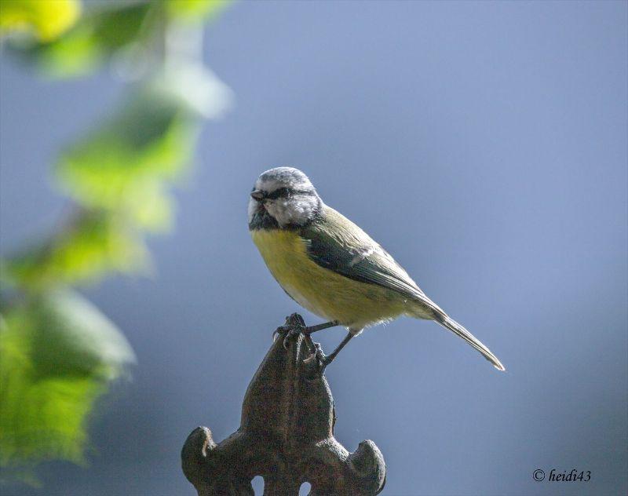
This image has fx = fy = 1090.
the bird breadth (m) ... 0.041
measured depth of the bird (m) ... 0.393
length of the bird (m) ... 0.110
